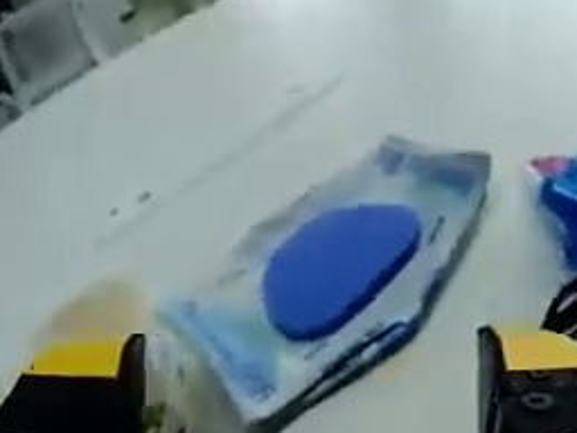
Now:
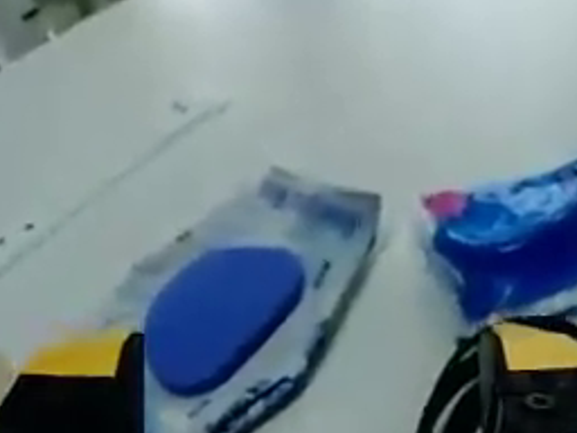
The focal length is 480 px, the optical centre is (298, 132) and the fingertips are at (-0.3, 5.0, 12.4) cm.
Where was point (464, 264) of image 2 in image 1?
[568, 217]
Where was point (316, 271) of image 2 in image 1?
[431, 226]
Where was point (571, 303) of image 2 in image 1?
out of view
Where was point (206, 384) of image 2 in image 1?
[322, 329]
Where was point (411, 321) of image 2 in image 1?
[521, 267]
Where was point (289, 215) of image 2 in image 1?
[406, 176]
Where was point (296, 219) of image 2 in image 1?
[413, 179]
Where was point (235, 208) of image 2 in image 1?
[351, 173]
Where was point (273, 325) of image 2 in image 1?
[391, 273]
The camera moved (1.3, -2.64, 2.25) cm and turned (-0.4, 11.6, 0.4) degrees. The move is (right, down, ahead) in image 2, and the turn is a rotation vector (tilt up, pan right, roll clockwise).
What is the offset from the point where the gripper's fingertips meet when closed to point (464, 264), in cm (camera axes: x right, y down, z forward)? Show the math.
In image 1: (568, 217)
Lens distortion: large, but it has little effect on this depth
With the camera's turn undone = (568, 217) rotated by (0.4, -11.6, -0.4) degrees = (452, 205)
Parallax in y = 205 - 264 = -59 px
Pixels from centre = 205 - 132 = 73 px
Depth = (focal length × move down - pixels from centre × move ahead) / parallax = (480 × (-2.64) - 73 × 2.25) / (-59) = (-1267.2 - 164.25) / (-59) = -1431.45 / (-59) = 24.3 cm
Right of the camera ≈ 9.0 cm
Down from the camera ≈ 7.2 cm
Offset = (right, down, depth) - fingertips = (9.0, 7.2, 24.3) - (-0.3, 5.0, 12.4) = (9.3, 2.2, 11.9) cm
If I closed now, would that point be between the fingertips? no
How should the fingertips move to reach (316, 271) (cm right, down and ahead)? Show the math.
In image 1: (431, 226)
Lens distortion: small
With the camera's turn undone = (431, 226) rotated by (0.4, -11.6, -0.4) degrees = (331, 219)
Parallax in y = 219 - 271 = -52 px
Pixels from centre = 219 - 132 = 87 px
Depth = (focal length × move down - pixels from centre × move ahead) / parallax = (480 × (-2.64) - 87 × 2.25) / (-52) = (-1267.2 - 195.75) / (-52) = -1462.95 / (-52) = 28.1 cm
Right of the camera ≈ 1.1 cm
Down from the camera ≈ 8.4 cm
Offset = (right, down, depth) - fingertips = (1.1, 8.4, 28.1) - (-0.3, 5.0, 12.4) = (1.4, 3.4, 15.7) cm
If I closed now, would that point be between the fingertips? no
